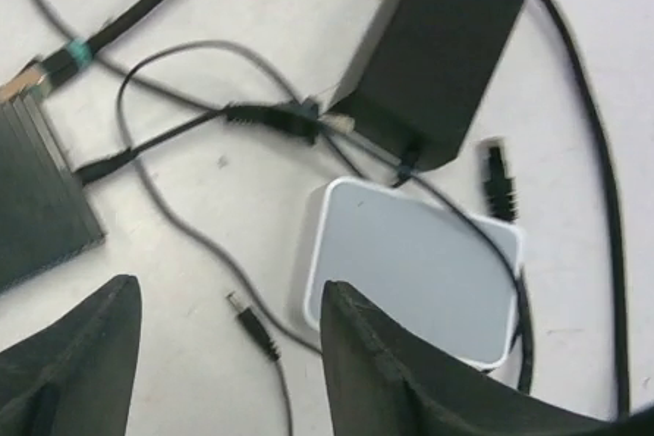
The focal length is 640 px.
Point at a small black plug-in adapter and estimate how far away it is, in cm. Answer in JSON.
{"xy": [421, 69], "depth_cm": 28.7}
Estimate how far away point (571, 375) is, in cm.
32.7
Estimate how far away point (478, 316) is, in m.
0.29
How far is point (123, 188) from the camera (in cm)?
28.2
